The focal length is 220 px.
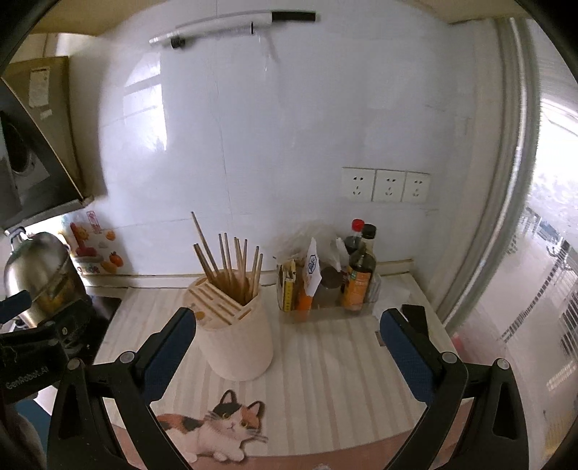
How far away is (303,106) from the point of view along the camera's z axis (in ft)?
1.319

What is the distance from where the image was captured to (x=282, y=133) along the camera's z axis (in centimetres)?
43.4

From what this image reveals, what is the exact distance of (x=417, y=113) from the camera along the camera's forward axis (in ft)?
1.334

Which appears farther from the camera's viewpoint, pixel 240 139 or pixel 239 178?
pixel 239 178

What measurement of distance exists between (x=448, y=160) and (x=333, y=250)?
0.434 m

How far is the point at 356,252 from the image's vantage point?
1.626 feet

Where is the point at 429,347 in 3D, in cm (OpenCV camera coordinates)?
(5.8, 4.2, 7.1)

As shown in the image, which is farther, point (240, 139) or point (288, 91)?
point (240, 139)

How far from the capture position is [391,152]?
1.537ft

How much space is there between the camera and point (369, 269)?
0.471 m

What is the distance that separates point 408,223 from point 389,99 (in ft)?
1.175

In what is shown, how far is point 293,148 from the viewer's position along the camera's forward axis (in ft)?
1.498

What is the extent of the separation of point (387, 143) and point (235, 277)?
1.501 feet

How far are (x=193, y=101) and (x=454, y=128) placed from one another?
0.665m

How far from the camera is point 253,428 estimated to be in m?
0.318

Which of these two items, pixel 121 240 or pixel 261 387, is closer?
pixel 261 387

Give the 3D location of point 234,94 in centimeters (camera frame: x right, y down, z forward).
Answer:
(-11.3, -31.4, 37.2)

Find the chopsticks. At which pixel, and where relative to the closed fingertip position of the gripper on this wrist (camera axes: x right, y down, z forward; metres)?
(243, 269), offset (-0.084, 0.006, 0.269)
